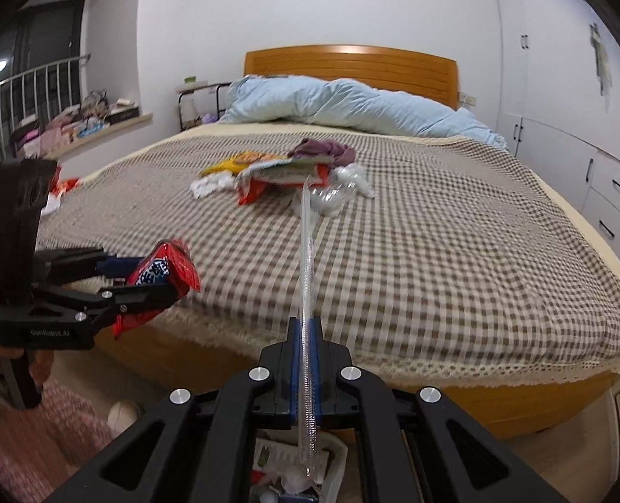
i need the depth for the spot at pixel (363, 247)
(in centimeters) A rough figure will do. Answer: 26 cm
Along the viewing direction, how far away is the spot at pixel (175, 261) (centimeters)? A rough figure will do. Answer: 15 cm
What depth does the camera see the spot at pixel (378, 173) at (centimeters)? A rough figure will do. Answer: 48 cm
